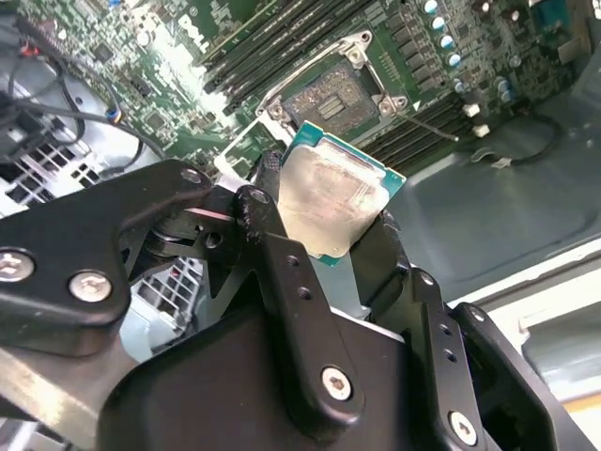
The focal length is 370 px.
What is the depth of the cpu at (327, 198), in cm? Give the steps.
Actual span ≈ 4.2 cm
Edge pixels: (281, 171), (371, 224)
Span in the image = √((371 − 281)² + (224 − 171)²) = 104 px
Depth = focal length × actual span / span in the image = 370 × 4.2 / 104 = 14.9 cm
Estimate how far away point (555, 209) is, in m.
0.217
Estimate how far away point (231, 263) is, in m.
0.109
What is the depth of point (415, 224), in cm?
28.2
